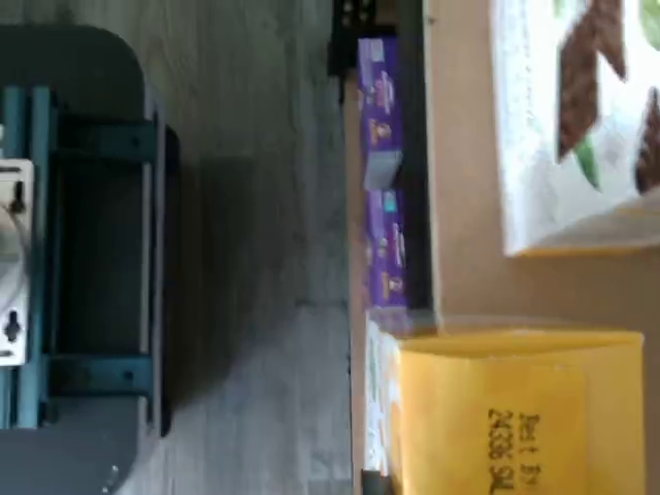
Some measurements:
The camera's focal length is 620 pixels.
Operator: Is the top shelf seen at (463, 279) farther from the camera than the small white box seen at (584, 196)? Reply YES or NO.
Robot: YES.
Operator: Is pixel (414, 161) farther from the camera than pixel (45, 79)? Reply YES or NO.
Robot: NO.
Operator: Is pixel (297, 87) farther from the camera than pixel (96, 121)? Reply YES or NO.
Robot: YES.
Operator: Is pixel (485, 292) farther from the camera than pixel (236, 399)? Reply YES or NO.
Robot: NO.
